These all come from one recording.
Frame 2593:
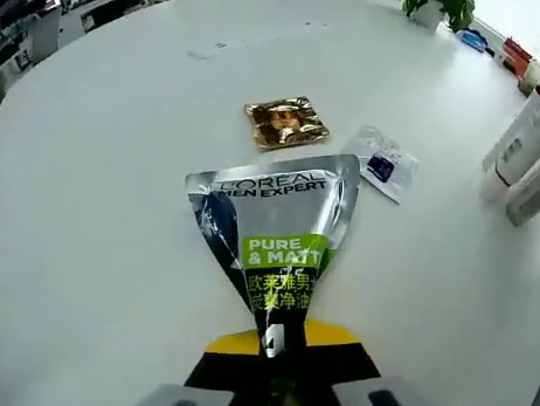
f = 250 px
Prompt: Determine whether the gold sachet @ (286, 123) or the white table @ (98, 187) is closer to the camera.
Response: the white table

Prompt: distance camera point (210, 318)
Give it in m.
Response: roughly 0.128 m

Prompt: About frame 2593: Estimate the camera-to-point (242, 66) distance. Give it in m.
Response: roughly 0.273 m

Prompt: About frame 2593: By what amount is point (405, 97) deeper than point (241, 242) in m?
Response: roughly 0.143 m

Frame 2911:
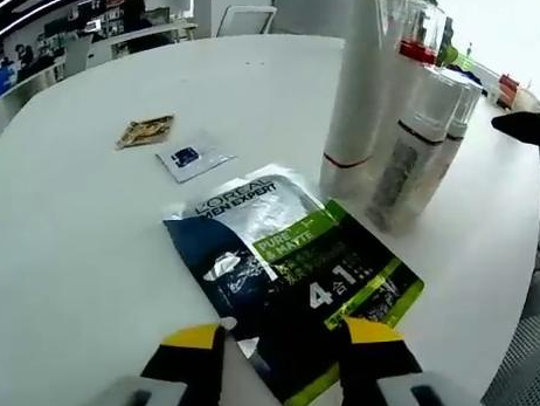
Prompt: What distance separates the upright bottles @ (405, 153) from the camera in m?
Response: roughly 0.132 m

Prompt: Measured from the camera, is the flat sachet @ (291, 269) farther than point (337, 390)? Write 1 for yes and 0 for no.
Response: 1

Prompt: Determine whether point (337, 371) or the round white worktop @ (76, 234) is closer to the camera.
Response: point (337, 371)

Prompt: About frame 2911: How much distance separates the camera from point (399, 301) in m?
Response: roughly 0.133 m

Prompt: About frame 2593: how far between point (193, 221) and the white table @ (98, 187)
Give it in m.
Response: roughly 0.097 m

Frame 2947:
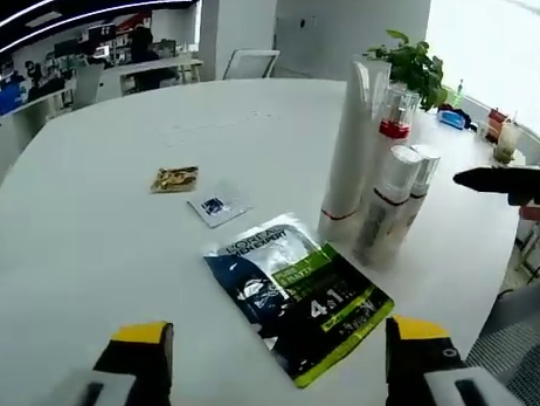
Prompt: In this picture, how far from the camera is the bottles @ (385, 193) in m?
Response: roughly 0.192 m

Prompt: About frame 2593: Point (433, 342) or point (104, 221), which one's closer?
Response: point (433, 342)

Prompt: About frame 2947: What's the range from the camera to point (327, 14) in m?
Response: roughly 2.390 m

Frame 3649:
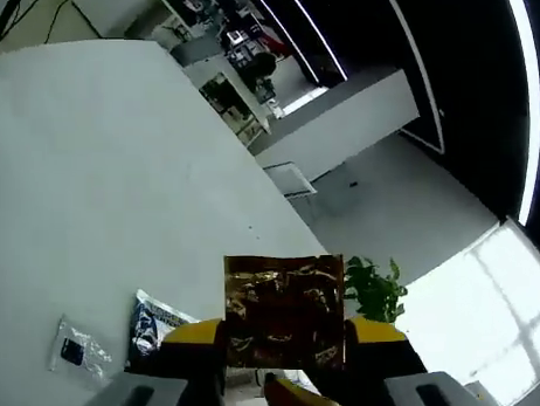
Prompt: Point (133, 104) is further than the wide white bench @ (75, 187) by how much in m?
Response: roughly 0.222 m

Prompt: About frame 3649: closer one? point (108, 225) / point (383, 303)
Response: point (108, 225)

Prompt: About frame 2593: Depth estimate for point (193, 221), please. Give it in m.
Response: roughly 0.161 m

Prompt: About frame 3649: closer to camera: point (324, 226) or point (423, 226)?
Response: point (423, 226)

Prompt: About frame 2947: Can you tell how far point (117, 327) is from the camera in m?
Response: roughly 0.164 m

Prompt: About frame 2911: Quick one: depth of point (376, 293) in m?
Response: roughly 0.136 m

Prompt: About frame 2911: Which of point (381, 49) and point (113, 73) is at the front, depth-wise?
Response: point (381, 49)

